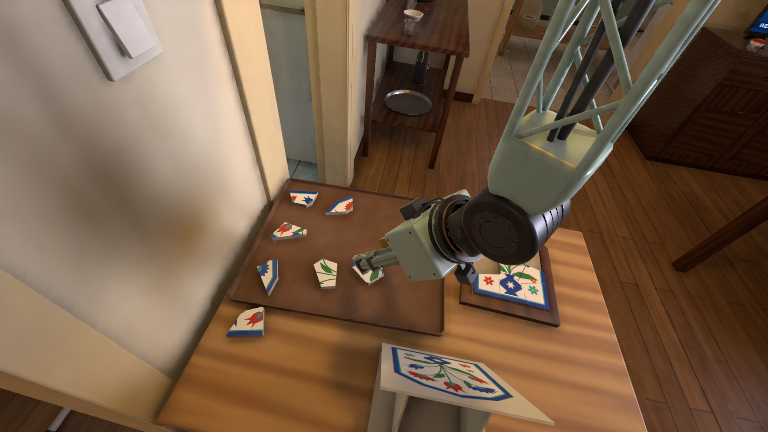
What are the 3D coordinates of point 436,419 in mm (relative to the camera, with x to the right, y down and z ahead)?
(86, 335, 518)

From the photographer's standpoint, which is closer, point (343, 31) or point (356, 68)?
point (343, 31)

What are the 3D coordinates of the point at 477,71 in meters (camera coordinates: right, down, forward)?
(0.764, -1.181, 2.569)

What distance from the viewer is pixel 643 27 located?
4610 millimetres

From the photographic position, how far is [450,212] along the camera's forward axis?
0.39 meters

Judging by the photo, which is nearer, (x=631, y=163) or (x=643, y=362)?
(x=643, y=362)

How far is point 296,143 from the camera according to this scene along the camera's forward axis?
1923mm

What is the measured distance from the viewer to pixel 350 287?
2.164 ft

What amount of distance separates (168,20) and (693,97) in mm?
2926

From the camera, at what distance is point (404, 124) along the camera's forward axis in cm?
194.8

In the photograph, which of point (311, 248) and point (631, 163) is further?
point (631, 163)

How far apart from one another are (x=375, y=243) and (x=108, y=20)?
22.10 inches

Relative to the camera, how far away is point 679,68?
2.25 meters

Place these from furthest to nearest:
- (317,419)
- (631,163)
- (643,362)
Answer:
1. (631,163)
2. (643,362)
3. (317,419)

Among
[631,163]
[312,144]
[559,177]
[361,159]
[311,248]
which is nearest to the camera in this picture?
[559,177]

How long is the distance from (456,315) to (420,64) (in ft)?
6.56

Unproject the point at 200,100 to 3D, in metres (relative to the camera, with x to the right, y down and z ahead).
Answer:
(-0.283, -0.178, 0.484)

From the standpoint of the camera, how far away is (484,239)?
0.33m

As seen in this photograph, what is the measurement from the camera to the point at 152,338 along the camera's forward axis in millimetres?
477

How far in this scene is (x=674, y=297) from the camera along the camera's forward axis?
1614 mm

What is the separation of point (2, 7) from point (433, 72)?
252.7 centimetres

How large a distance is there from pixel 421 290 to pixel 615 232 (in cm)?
178.2

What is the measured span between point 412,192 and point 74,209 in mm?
1699
